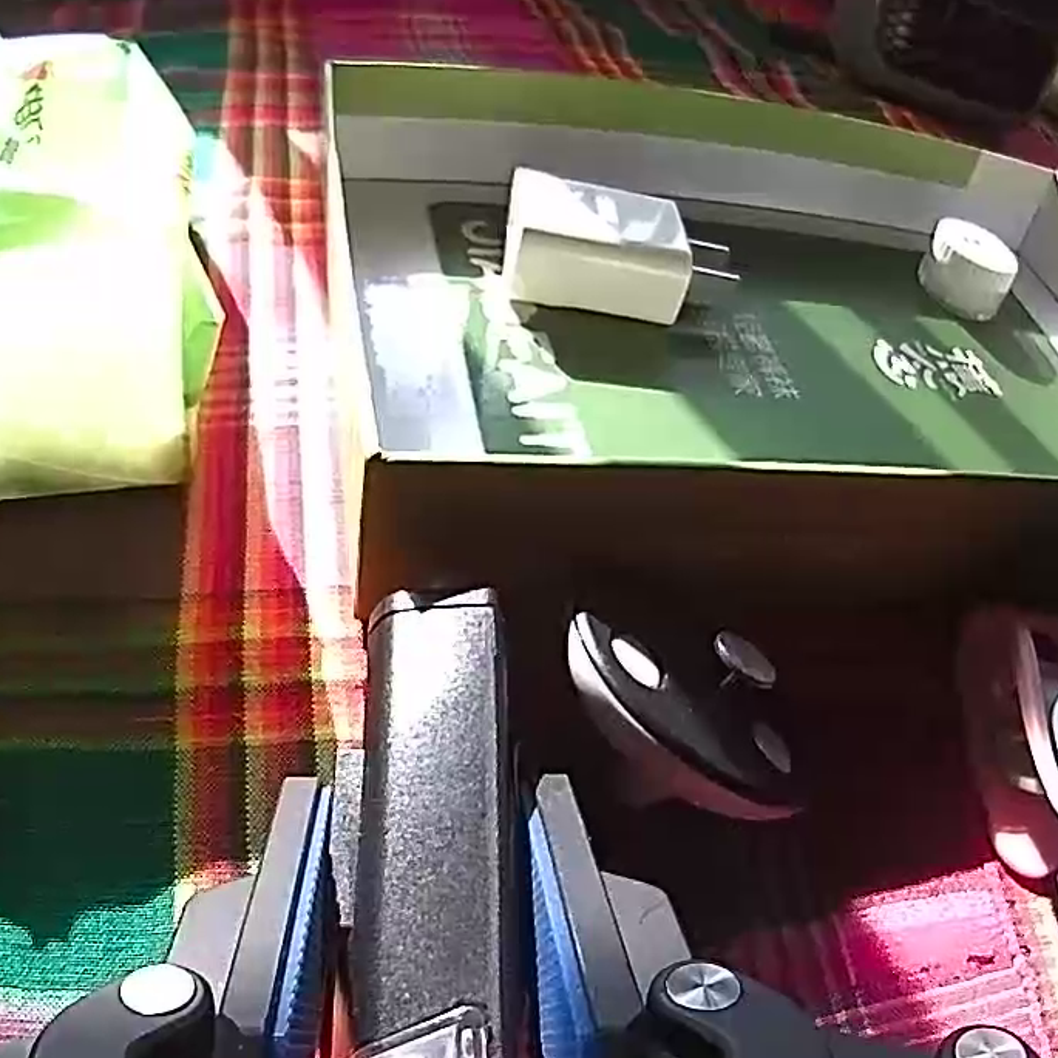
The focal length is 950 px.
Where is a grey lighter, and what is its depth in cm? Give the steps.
Position in the image: (433, 825)
Opposite edges: (358, 856), (514, 861)
Size in pixels = √((514 - 358)² + (861 - 856)²) = 156 px
True size ≈ 1.8 cm
Depth = focal length × true size / size in pixels = 950 × 1.8 / 156 = 11.0 cm
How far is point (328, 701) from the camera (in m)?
0.143
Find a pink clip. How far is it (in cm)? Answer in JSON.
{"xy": [1030, 746], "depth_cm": 12.9}
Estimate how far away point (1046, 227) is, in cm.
25.6
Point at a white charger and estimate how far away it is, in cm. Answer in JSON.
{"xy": [600, 244], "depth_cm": 19.6}
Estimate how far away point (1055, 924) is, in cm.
12.6
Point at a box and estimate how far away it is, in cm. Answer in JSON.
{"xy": [808, 499], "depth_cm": 13.6}
